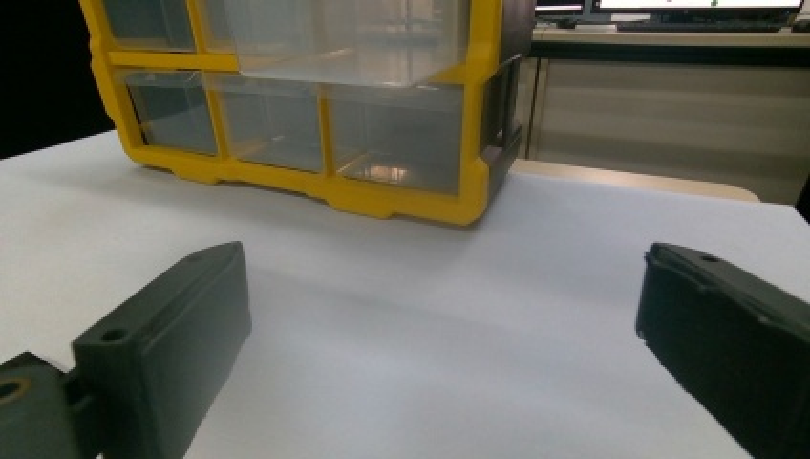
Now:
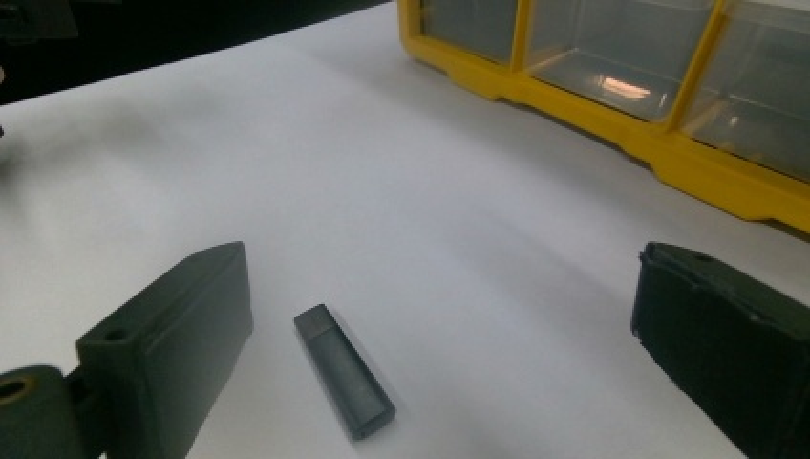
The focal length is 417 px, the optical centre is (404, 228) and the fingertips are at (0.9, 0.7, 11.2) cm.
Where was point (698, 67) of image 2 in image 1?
[326, 134]
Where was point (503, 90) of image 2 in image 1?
[217, 173]
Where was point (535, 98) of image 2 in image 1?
[242, 174]
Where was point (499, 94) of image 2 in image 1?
[216, 177]
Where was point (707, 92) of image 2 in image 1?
[349, 150]
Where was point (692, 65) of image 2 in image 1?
[322, 133]
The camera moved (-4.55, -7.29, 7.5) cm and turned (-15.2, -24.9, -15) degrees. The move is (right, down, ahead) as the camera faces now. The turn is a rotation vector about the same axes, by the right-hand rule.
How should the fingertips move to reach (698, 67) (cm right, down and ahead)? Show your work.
Match in image 1: (326, 134)
Lens distortion: small
Without the rotation = (326, 134) rotated by (15.2, 24.9, 15) degrees = (559, 8)
Parallax in x = 559 - 698 = -139 px
Pixels from centre = 559 - 404 = 155 px
Depth = (focal length * move right - pixels from centre * move ahead) / parallax = (417 * (-4.55) - 155 * 7.5) / (-139) = (-1897.35 - 1162.5) / (-139) = -3059.85 / (-139) = 22.0 cm
Right of the camera ≈ 15.7 cm
Down from the camera ≈ -8.6 cm
From the fingertips = (right, down, depth) - fingertips = (15.7, -8.6, 22.0) - (0.9, 0.7, 11.2) = (14.8, -9.3, 10.8) cm
Between the fingers? no
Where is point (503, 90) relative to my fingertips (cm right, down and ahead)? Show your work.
Match in image 1: (217, 173)
Lens distortion: small
Without the rotation = (217, 173) rotated by (15.2, 24.9, 15) degrees = (436, 39)
Parallax in x = 436 - 503 = -67 px
Pixels from centre = 436 - 404 = 32 px
Depth = (focal length * move right - pixels from centre * move ahead) / parallax = (417 * (-4.55) - 32 * 7.5) / (-67) = (-1897.35 - 240) / (-67) = -2137.35 / (-67) = 31.9 cm
Right of the camera = (x - centre x) * depth / focal length = (503 - 404) * 31.9 / 417 = 7.6 cm
Down from the camera = (y - centre y) * depth / focal length = (90 - 228) * 31.9 / 417 = -10.6 cm
From the fingertips = (right, down, depth) - fingertips = (7.6, -10.6, 31.9) - (0.9, 0.7, 11.2) = (6.7, -11.3, 20.7) cm
Between the fingers? no
